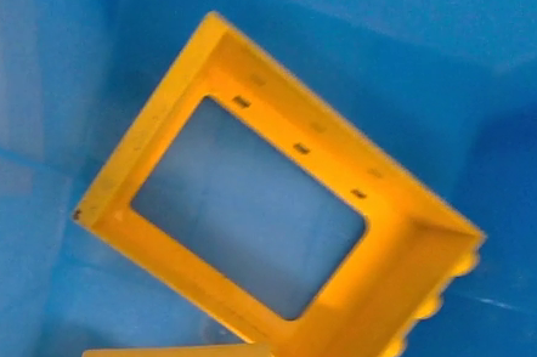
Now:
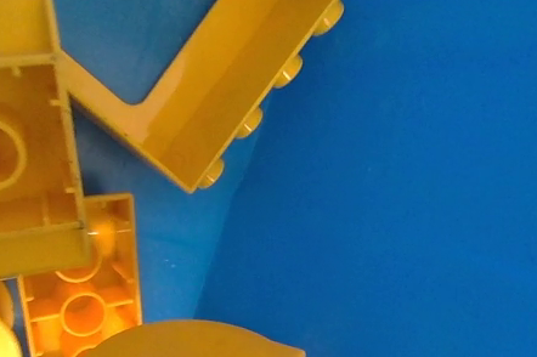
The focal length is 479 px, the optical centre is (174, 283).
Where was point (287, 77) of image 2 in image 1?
[429, 311]
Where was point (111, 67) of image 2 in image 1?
[274, 293]
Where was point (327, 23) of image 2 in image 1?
[465, 272]
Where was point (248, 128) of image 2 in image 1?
[392, 353]
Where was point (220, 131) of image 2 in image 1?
[366, 356]
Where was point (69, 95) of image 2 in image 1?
[241, 324]
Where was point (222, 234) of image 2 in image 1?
out of view
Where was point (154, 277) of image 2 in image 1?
out of view
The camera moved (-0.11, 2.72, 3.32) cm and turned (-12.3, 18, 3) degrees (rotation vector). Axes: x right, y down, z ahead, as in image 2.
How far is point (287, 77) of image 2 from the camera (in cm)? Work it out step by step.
Same point in image 1: (429, 311)
Lens distortion: small
With the camera's turn undone = (429, 311) rotated by (12.3, -18, -3) degrees = (259, 201)
Parallax in y = 201 - 77 = 124 px
Pixels from centre = 201 - 283 = -82 px
Depth = (focal length * move down - pixels from centre * move ahead) / parallax = (479 * 2.72 - (-82) * 3.32) / 124 = (1302.88 - (-272.24)) / 124 = 1575.12 / 124 = 12.7 cm
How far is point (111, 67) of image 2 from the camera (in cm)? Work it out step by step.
Same point in image 1: (274, 293)
Lens distortion: small
With the camera's turn undone = (274, 293) rotated by (12.3, -18, -3) degrees = (119, 187)
Parallax in y = 187 - 67 = 120 px
Pixels from centre = 187 - 283 = -96 px
Depth = (focal length * move down - pixels from centre * move ahead) / parallax = (479 * 2.72 - (-96) * 3.32) / 120 = (1302.88 - (-318.72)) / 120 = 1621.6 / 120 = 13.5 cm
